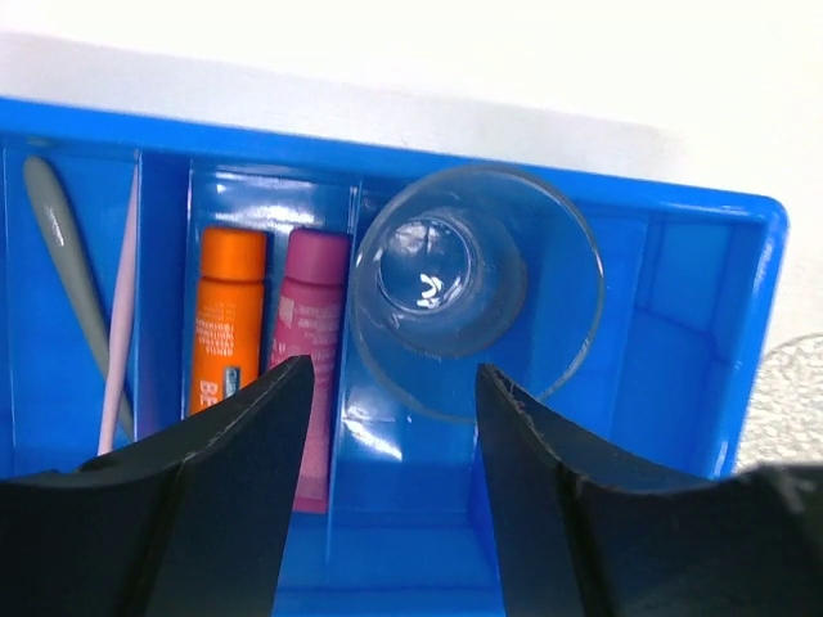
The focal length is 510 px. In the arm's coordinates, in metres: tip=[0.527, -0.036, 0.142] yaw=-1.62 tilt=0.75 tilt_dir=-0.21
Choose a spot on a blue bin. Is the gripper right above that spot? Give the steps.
Blue bin: at (401, 545)
Where the gripper would land: (386, 360)
Error right in the picture: about 0.016 m
Error up in the picture: about -0.117 m
Picture right, in the arm's axes = (cos(yaw), sin(yaw)) = (cos(-1.62), sin(-1.62)) = (-0.049, -0.999)
Picture up, in the arm's axes = (-sin(yaw), cos(yaw)) = (0.999, -0.049)
Move = error right * picture right + error up * picture up = 0.016 * (-0.049, -0.999) + (-0.117) * (0.999, -0.049) = (-0.118, -0.010) m
Goal = tip + move = (0.527, -0.036) + (-0.118, -0.010) = (0.409, -0.046) m
Distance to move = sqrt((-0.118)^2 + (-0.010)^2) = 0.118 m
Lined up (within 0.02 m)? 0.118 >= 0.02, so no
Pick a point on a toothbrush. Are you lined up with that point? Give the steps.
Toothbrush: at (49, 205)
Where the gripper would land: (386, 360)
Error right in the picture: about -0.145 m
Error up in the picture: about 0.054 m
Picture right, in the arm's axes = (cos(yaw), sin(yaw)) = (cos(-1.62), sin(-1.62)) = (-0.049, -0.999)
Picture up, in the arm's axes = (-sin(yaw), cos(yaw)) = (0.999, -0.049)
Move = error right * picture right + error up * picture up = -0.145 * (-0.049, -0.999) + 0.054 * (0.999, -0.049) = (0.061, 0.142) m
Goal = tip + move = (0.527, -0.036) + (0.061, 0.142) = (0.588, 0.106) m
Distance to move = sqrt(0.061^2 + 0.142^2) = 0.155 m
Lined up (within 0.02 m)? 0.155 >= 0.02, so no
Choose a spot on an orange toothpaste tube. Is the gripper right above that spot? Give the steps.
Orange toothpaste tube: at (233, 260)
Where the gripper would land: (386, 360)
Error right in the picture: about -0.062 m
Error up in the picture: about 0.030 m
Picture right, in the arm's axes = (cos(yaw), sin(yaw)) = (cos(-1.62), sin(-1.62)) = (-0.049, -0.999)
Picture up, in the arm's axes = (-sin(yaw), cos(yaw)) = (0.999, -0.049)
Move = error right * picture right + error up * picture up = -0.062 * (-0.049, -0.999) + 0.030 * (0.999, -0.049) = (0.033, 0.060) m
Goal = tip + move = (0.527, -0.036) + (0.033, 0.060) = (0.560, 0.024) m
Distance to move = sqrt(0.033^2 + 0.060^2) = 0.068 m
Lined up (within 0.02 m)? 0.068 >= 0.02, so no
